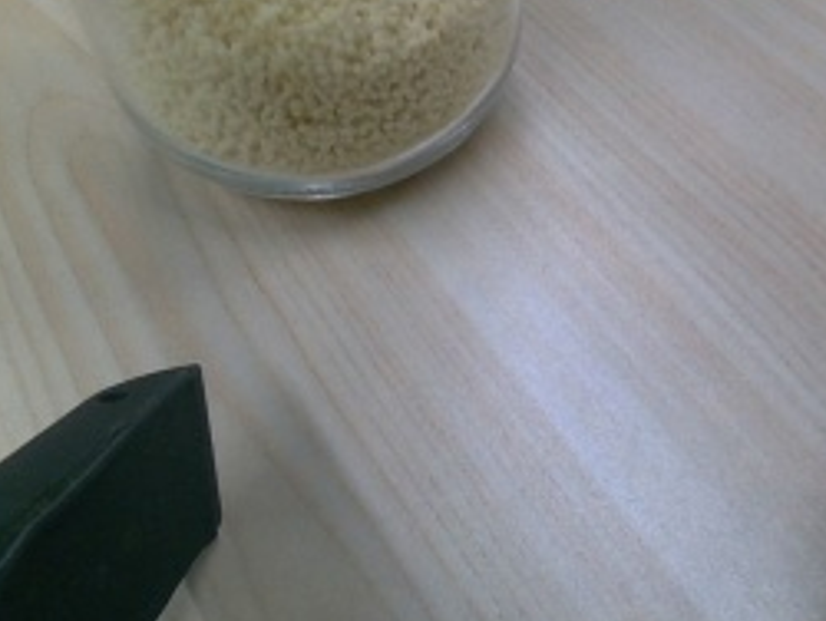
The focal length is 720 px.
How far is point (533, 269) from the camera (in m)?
0.150
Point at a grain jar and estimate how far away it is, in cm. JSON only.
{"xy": [305, 64], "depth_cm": 13.1}
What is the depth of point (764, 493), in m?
0.128
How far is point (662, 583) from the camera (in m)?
0.121
